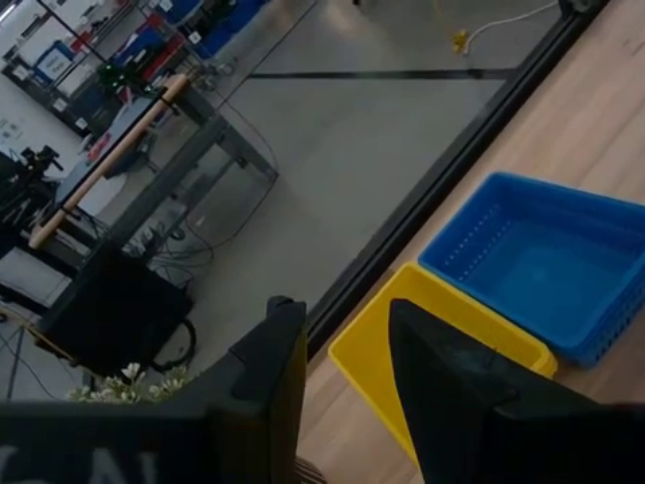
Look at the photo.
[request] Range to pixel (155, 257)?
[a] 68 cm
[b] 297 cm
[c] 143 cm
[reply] b
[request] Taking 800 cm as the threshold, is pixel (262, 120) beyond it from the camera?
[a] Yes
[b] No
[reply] b
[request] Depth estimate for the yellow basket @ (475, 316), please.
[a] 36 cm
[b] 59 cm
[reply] a
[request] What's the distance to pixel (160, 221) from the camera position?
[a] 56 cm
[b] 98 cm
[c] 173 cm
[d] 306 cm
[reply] d
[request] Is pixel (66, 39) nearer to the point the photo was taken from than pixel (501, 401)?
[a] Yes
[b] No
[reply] b
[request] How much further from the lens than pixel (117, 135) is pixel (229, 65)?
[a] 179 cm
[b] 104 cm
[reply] a
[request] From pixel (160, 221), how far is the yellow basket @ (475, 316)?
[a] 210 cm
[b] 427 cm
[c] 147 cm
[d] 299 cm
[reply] d
